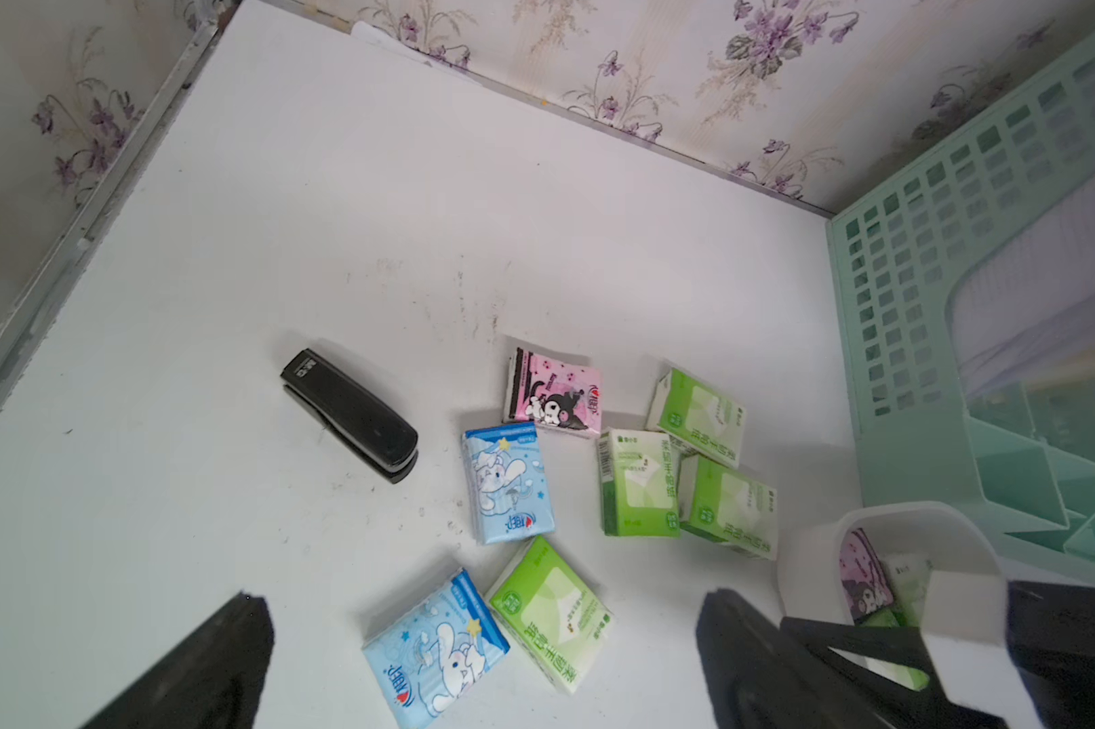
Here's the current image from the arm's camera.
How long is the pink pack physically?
7.3 centimetres

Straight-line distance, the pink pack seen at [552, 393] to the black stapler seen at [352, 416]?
14.7 centimetres

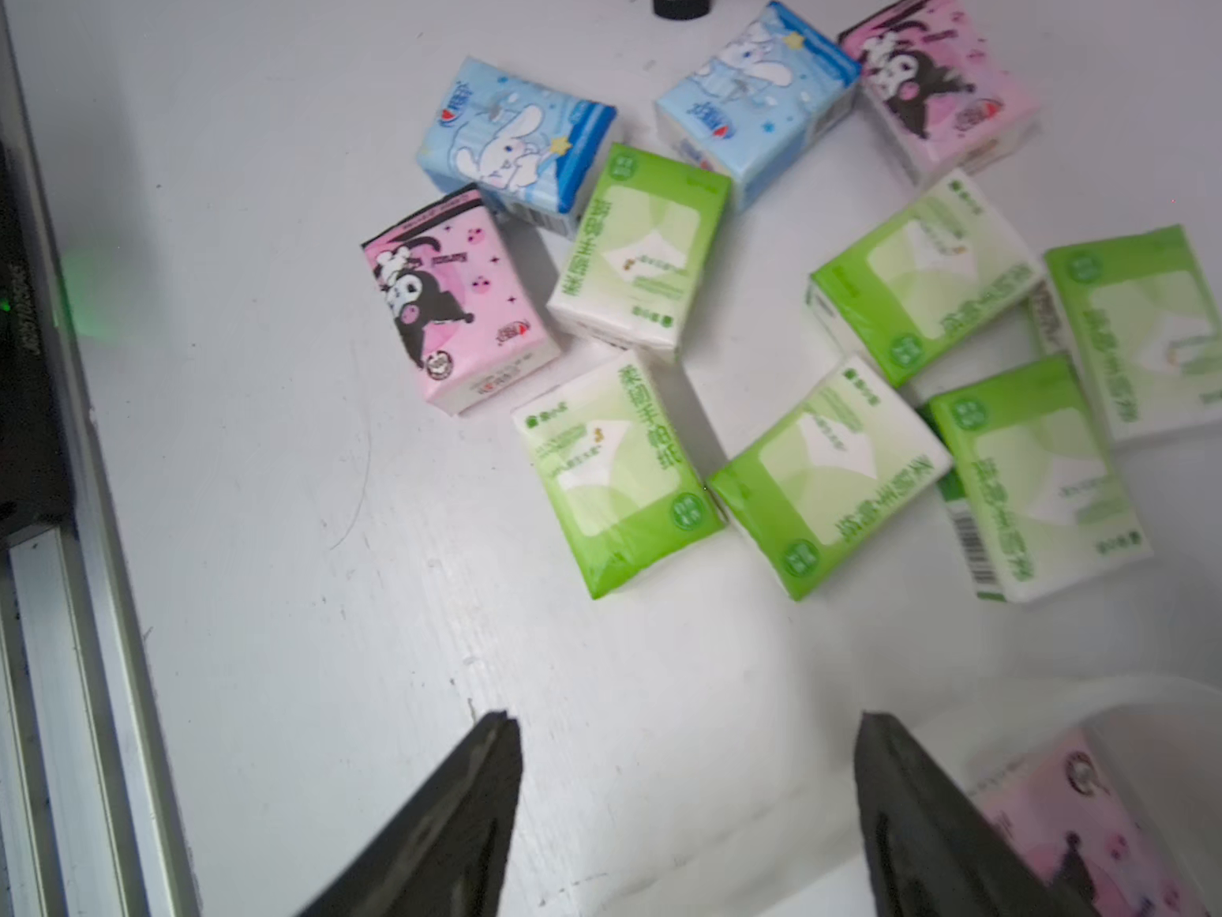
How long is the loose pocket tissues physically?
7.2 centimetres

